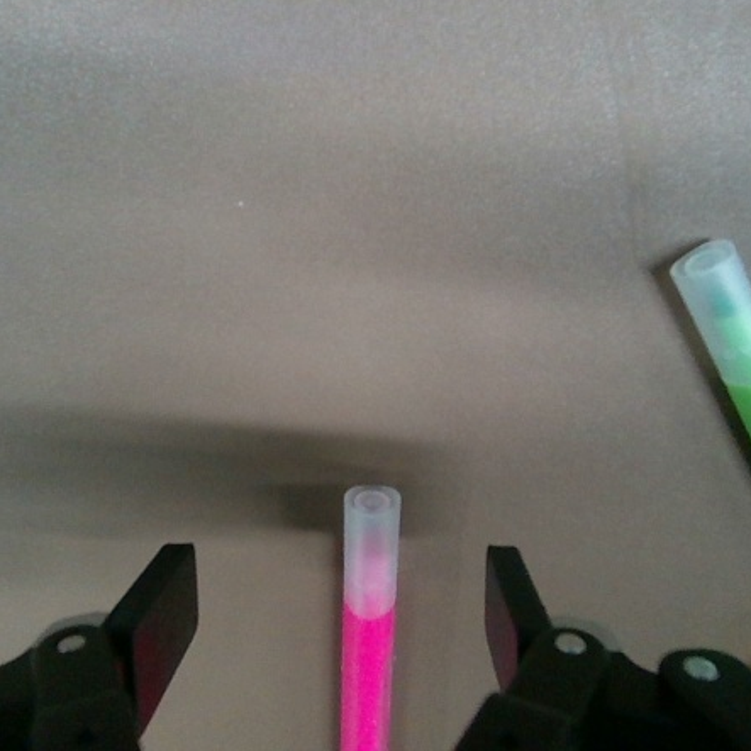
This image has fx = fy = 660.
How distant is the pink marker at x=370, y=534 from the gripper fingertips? About 2 cm from the pink marker at x=370, y=534.
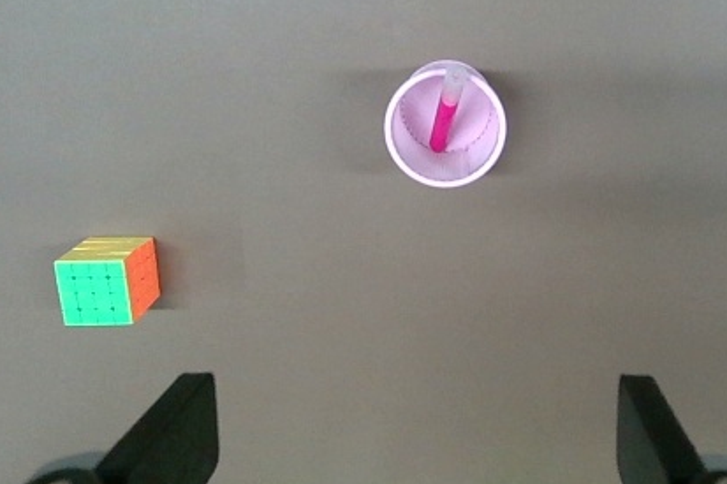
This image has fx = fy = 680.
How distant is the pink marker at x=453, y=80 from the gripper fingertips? About 35 cm from the pink marker at x=453, y=80.
